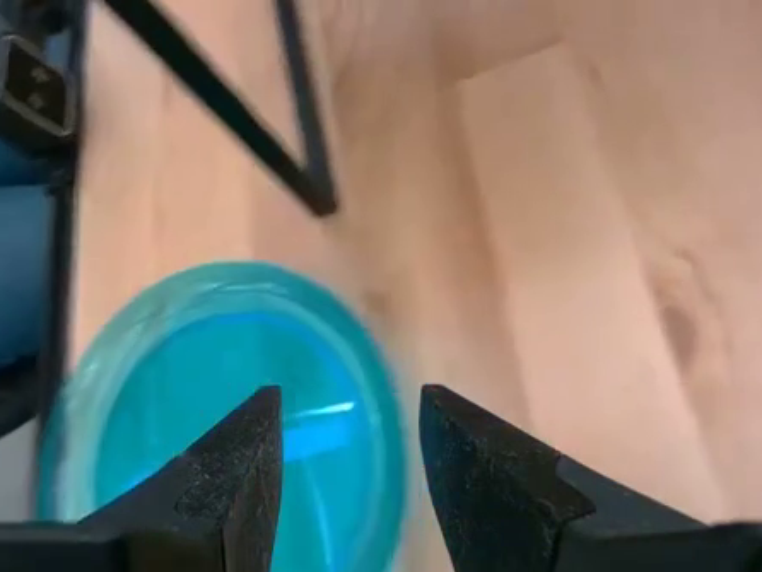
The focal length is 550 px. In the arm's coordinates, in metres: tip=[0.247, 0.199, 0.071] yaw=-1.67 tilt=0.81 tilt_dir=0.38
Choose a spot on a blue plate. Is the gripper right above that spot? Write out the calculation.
Blue plate: pixel (234, 326)
Where the gripper would land: (449, 443)
Gap right in the picture ~ -0.082 m
Gap up in the picture ~ 0.050 m
Picture right, in the arm's axes = (cos(yaw), sin(yaw)) = (cos(-1.67), sin(-1.67)) = (-0.099, -0.995)
Picture up, in the arm's axes = (-sin(yaw), cos(yaw)) = (0.995, -0.099)
Move = gap right * picture right + gap up * picture up = -0.082 * (-0.099, -0.995) + 0.050 * (0.995, -0.099) = (0.058, 0.077) m
Target = tip + move = (0.247, 0.199) + (0.058, 0.077) = (0.305, 0.276) m
Length of the move = sqrt(0.058**2 + 0.077**2) = 0.096 m
Lined up (within 0.02 m)? 0.096 >= 0.02, so no
